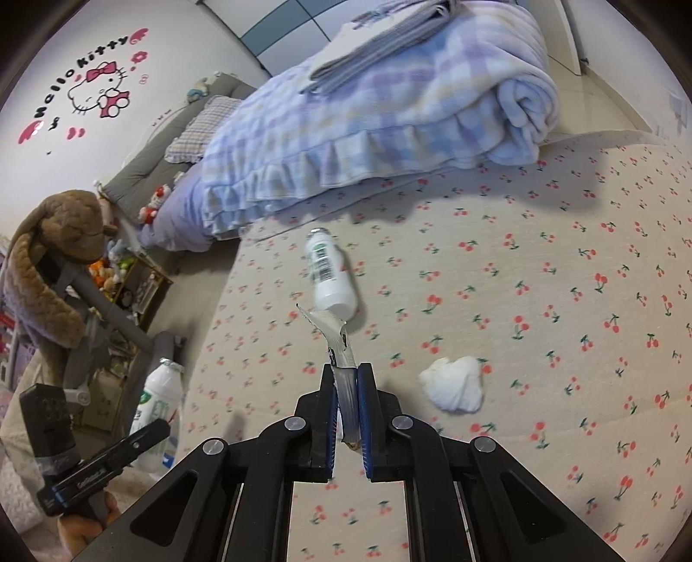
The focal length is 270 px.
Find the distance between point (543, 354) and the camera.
5.8 inches

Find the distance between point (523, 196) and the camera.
8.2 inches

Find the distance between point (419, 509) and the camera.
1.7 inches

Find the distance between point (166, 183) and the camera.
49.2 inches

